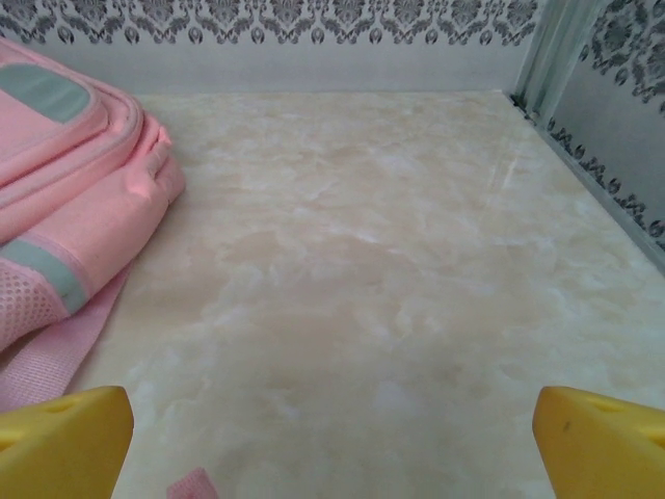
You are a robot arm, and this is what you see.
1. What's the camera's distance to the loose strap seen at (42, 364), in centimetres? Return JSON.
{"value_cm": 18.6}
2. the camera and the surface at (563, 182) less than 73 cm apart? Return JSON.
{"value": true}
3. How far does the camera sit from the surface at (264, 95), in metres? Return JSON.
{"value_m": 0.405}
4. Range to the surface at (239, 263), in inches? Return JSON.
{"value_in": 9.7}
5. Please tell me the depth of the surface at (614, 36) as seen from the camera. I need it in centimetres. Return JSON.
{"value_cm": 37.6}
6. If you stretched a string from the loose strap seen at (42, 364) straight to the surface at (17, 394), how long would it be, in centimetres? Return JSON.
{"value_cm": 1.5}
